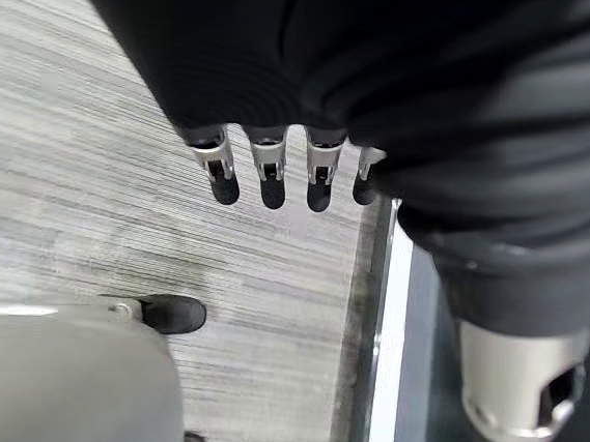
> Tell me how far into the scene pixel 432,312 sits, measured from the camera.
It's about 57.2 cm away.
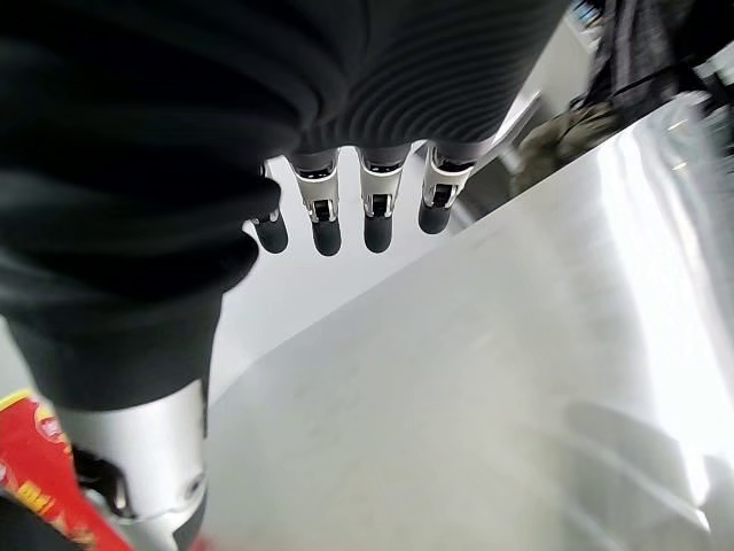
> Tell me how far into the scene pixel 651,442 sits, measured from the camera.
It's about 12.3 cm away.
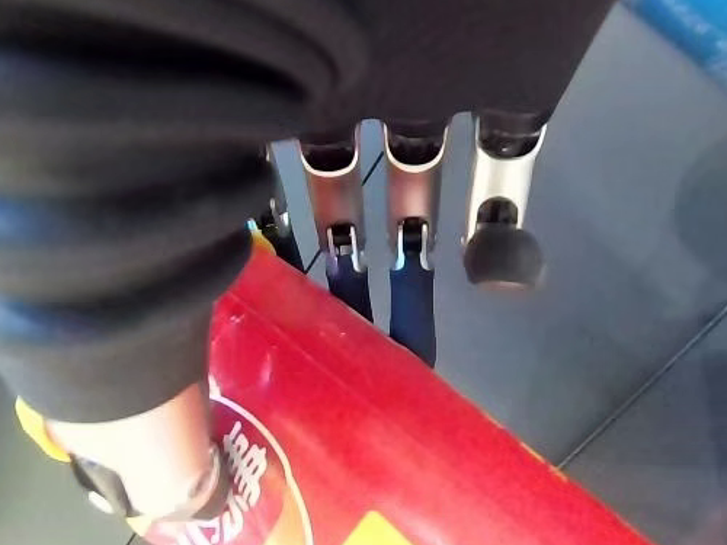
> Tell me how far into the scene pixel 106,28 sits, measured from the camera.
It's about 3.9 cm away.
